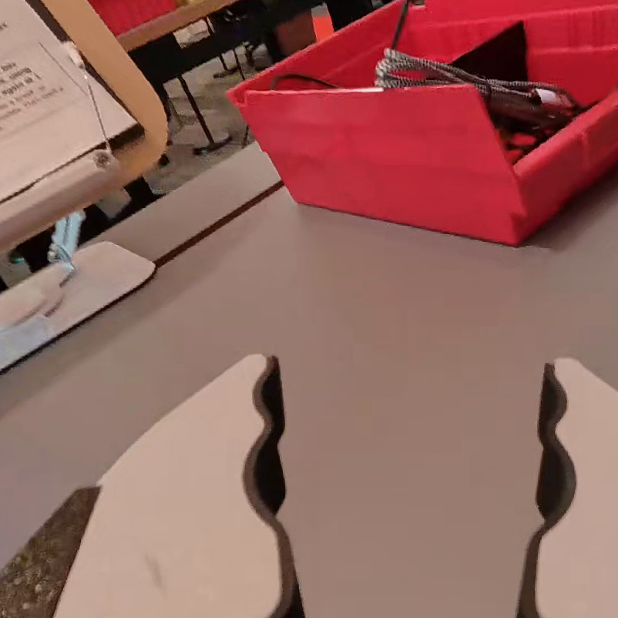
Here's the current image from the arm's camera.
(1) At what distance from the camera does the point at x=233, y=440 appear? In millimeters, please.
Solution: Looks like 100 millimeters.
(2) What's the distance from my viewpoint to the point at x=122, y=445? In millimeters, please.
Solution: The depth is 376 millimeters.
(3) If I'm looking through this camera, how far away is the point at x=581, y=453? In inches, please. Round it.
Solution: The camera is 3 inches from the point at x=581, y=453.
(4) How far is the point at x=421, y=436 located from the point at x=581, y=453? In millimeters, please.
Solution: About 200 millimeters, straight-line.
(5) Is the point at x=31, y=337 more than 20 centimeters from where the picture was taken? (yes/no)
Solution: yes
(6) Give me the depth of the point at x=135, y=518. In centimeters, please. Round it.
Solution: 9 centimeters, roughly.
